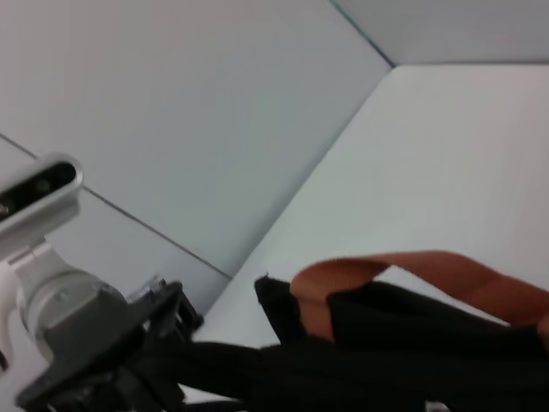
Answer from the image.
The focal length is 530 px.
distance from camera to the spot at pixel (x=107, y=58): 67.9cm
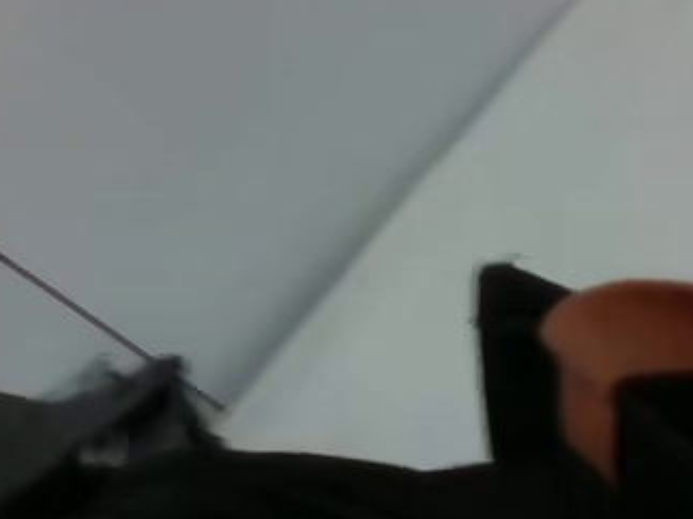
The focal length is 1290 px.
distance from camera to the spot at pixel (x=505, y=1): 81.5cm
